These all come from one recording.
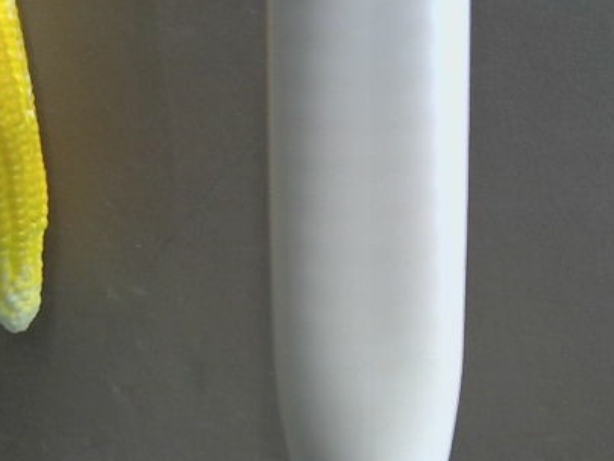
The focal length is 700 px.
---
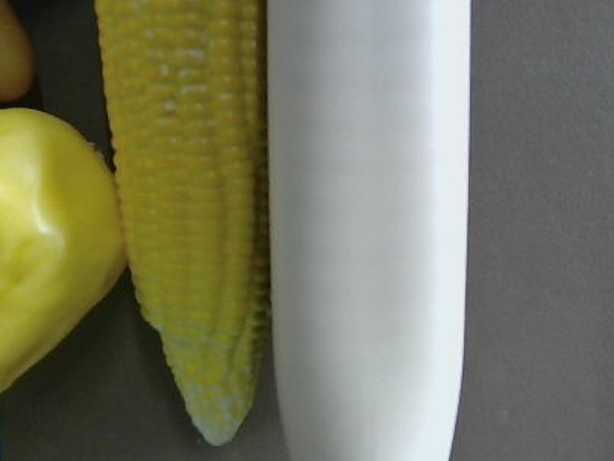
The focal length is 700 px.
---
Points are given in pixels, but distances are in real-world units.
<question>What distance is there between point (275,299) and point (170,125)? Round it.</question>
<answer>5 cm</answer>
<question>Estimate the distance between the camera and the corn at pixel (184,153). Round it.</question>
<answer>15 cm</answer>
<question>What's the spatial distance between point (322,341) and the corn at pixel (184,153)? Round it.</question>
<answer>6 cm</answer>
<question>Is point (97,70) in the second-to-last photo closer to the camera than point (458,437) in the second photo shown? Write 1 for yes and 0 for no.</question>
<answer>0</answer>
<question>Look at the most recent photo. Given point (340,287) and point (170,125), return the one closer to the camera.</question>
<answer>Point (340,287)</answer>
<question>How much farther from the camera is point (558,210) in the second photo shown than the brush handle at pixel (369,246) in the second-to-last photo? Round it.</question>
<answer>9 cm</answer>
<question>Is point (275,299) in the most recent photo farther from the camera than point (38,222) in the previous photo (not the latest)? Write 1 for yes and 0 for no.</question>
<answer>0</answer>
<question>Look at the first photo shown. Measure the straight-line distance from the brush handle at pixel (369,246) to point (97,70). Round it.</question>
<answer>19 cm</answer>
